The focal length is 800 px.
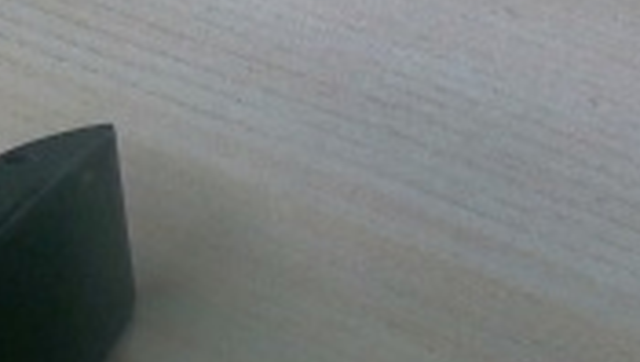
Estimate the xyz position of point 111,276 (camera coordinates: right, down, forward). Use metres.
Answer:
(-0.021, 0.009, 0.086)

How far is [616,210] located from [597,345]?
0.72 inches

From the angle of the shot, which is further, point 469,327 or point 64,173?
point 469,327

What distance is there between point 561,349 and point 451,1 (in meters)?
0.05

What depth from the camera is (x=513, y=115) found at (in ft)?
0.36

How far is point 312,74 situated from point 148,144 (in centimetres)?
2.5

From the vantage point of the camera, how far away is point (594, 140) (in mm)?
108

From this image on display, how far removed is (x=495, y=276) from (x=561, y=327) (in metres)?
0.01

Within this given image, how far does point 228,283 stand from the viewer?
4.24 inches

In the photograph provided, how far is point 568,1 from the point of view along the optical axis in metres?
0.12

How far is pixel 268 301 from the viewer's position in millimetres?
106

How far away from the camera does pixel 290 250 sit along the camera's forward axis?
0.11 metres

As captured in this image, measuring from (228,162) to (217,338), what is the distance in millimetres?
24

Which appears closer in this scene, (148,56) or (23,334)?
(23,334)

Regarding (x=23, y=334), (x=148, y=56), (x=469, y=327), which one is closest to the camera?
(x=23, y=334)

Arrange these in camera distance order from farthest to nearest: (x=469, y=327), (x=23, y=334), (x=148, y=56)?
1. (x=148, y=56)
2. (x=469, y=327)
3. (x=23, y=334)

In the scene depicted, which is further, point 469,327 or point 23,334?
point 469,327

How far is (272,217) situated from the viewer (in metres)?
0.11

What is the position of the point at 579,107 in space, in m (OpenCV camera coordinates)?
(0.037, -0.010, 0.110)

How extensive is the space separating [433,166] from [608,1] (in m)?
0.04

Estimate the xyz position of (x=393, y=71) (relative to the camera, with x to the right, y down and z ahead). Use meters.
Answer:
(0.011, -0.016, 0.116)

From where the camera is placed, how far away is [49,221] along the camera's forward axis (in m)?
0.07

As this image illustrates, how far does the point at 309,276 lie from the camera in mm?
107
